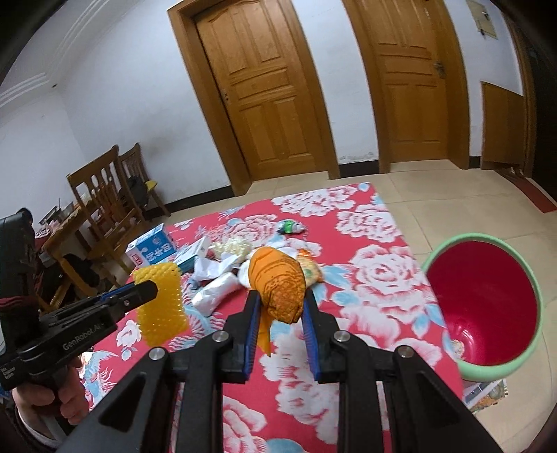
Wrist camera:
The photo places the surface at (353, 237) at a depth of 12.6 inches.
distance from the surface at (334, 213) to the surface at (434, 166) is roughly 73.7 inches
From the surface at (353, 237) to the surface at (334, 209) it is 3.7 inches.
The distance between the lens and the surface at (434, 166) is 59.7 inches.
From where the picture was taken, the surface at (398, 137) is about 61.8 inches away.
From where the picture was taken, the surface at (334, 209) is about 15.6 inches away.
